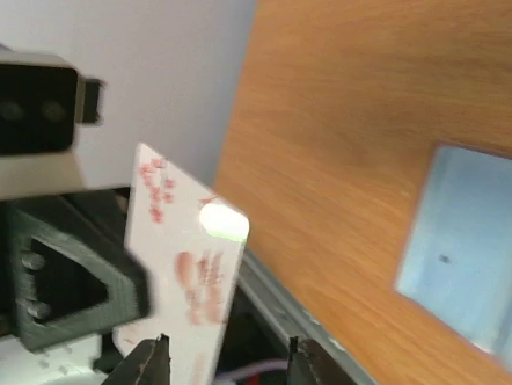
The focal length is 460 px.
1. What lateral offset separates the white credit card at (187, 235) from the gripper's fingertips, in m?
Left 0.012 m.
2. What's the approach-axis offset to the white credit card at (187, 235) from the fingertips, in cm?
3.9 cm.
